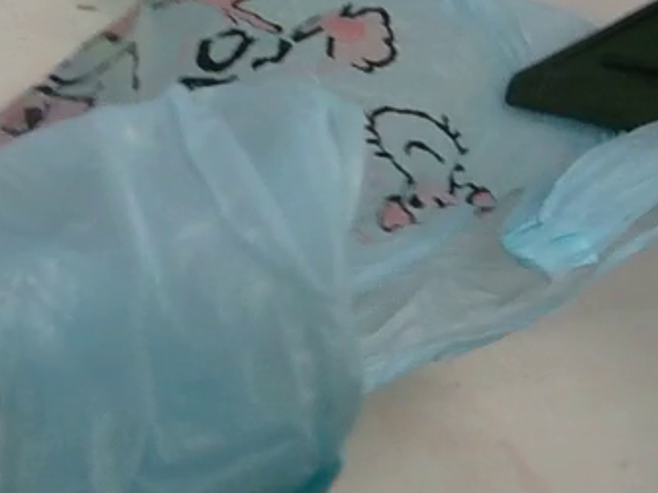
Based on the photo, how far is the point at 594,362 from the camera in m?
0.552

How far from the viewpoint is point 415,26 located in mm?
367

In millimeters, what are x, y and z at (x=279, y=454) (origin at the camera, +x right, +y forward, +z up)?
(-5, 81, -20)

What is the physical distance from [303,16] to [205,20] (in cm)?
4.1

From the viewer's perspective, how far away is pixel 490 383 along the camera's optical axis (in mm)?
518

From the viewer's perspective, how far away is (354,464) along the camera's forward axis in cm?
47.1

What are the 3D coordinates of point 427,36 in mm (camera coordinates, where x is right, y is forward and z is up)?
(38, 365, 86)

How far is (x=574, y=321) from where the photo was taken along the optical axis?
556mm

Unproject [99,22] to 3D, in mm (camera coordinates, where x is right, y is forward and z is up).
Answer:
(-132, 477, 129)

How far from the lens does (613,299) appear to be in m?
0.572

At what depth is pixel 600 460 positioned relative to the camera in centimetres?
53.5

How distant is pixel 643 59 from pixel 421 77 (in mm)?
79

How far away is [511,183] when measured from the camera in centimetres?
33.4

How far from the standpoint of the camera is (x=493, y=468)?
505mm

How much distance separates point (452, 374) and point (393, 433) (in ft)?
0.170

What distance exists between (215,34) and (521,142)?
127 millimetres
